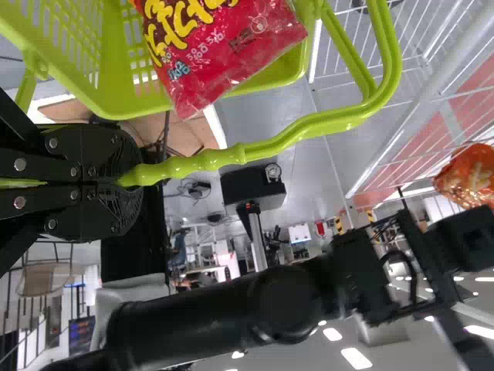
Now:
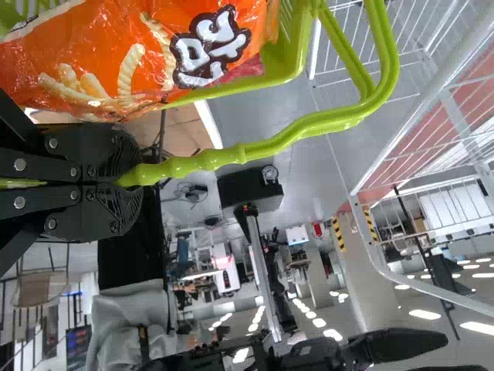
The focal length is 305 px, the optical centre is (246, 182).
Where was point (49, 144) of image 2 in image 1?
on the gripper
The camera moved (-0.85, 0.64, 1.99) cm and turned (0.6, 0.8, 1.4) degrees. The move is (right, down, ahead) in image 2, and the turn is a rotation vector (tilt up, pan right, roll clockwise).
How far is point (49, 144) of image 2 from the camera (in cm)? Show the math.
Same point in image 1: it moves with the camera, so can't triangulate
Depth ≈ 12.5 cm
